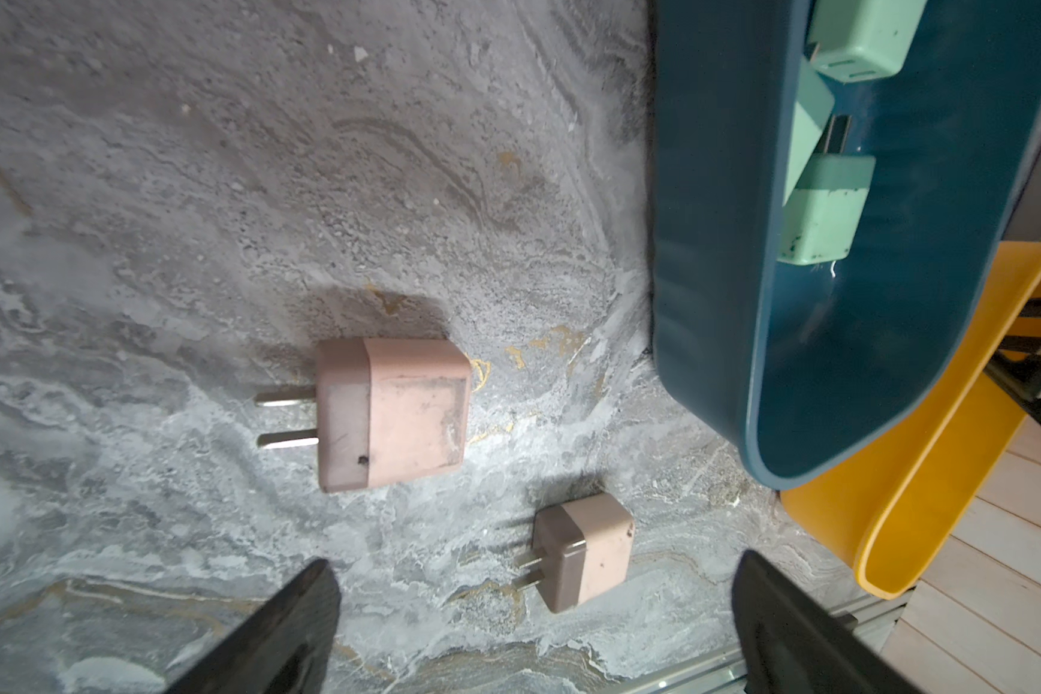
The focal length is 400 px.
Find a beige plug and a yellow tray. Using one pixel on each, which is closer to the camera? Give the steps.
Beige plug: at (582, 533), depth ≈ 18.4 cm
Yellow tray: at (882, 507), depth ≈ 23.0 cm
Depths: 18.4 < 23.0
Answer: beige plug
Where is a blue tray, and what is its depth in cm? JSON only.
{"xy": [798, 355], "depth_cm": 23.2}
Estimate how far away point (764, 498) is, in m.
0.299
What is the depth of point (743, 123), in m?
0.113
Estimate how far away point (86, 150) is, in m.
0.096
